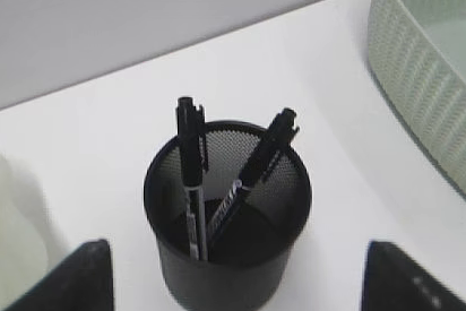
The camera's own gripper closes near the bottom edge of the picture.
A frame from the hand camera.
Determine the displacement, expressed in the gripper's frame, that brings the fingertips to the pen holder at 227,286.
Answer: Left 0.2 cm; down 9.0 cm; forward 12.4 cm
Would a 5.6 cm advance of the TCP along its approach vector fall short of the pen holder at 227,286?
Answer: Yes
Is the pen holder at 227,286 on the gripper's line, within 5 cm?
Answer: No
